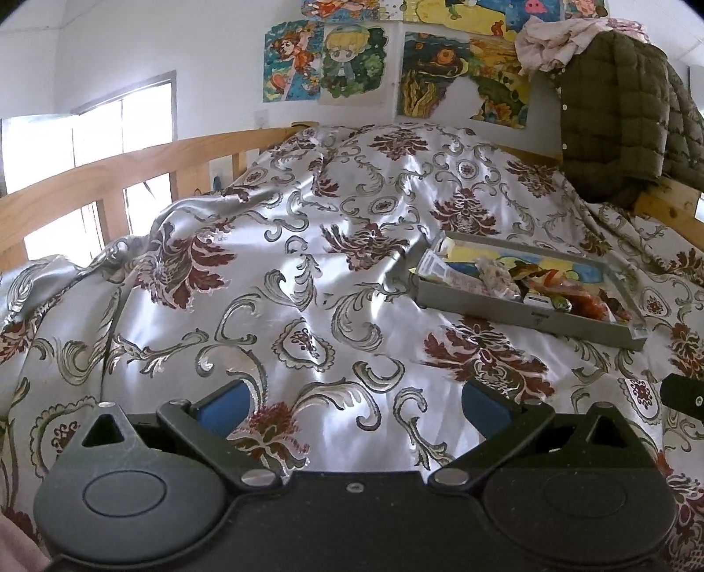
> is the surface at (322, 334) further away than 50 cm from cam
no
> Is the surface at (186, 316) located more distant from the camera compared to the surface at (425, 191)?
no
> depth from camera for the surface at (329, 364)
I'd say 28.9 cm.
> Compute the norm of the vector from the surface at (322, 334) to the surface at (420, 47).
approx 123.2 cm
> What depth would a depth sensor at the camera report for the surface at (518, 346)?
37.3 cm or so.
